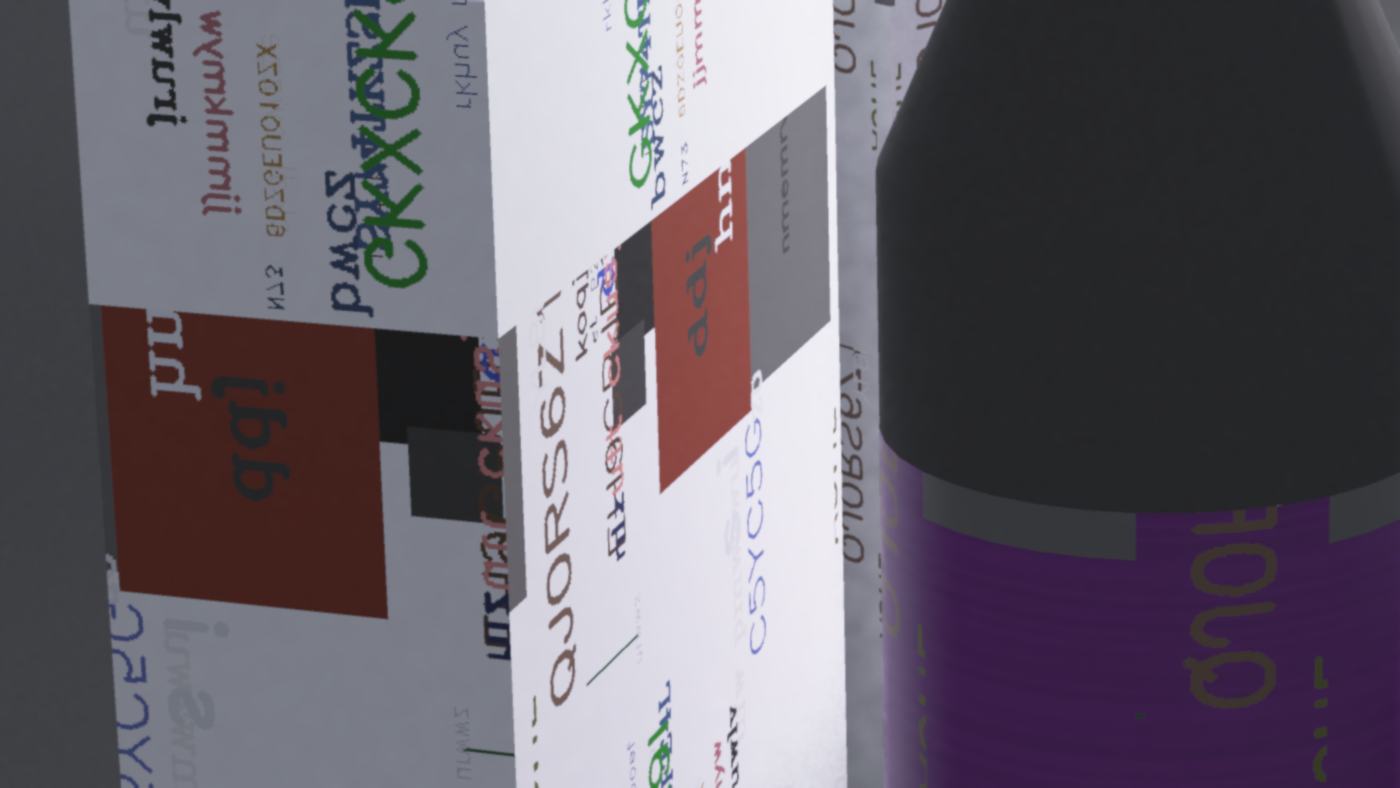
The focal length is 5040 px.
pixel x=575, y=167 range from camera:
0.72 m
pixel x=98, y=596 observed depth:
1.06 m
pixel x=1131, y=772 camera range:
0.66 m
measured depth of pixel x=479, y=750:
0.72 m
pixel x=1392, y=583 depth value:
0.66 m
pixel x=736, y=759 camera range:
0.81 m
